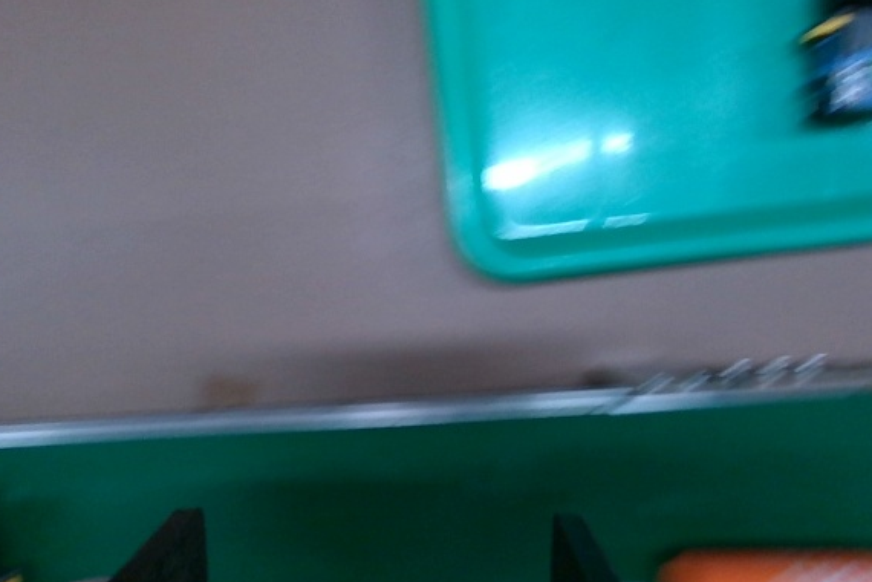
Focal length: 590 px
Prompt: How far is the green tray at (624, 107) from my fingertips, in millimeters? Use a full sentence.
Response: Right now, the green tray at (624, 107) is 225 mm from the gripper tips.

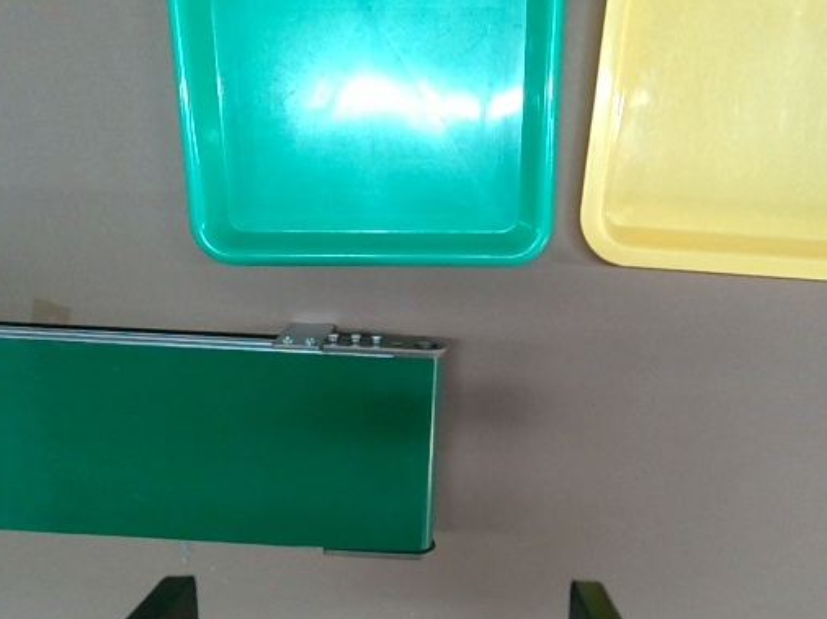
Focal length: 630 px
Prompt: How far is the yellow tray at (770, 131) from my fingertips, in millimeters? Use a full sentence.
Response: Right now, the yellow tray at (770, 131) is 428 mm from the gripper tips.

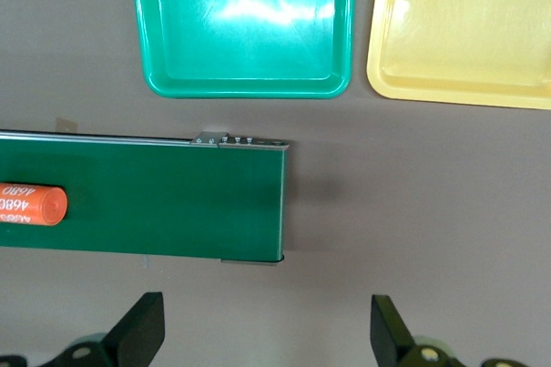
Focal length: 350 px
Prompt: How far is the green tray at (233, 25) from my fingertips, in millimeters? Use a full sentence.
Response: Right now, the green tray at (233, 25) is 365 mm from the gripper tips.

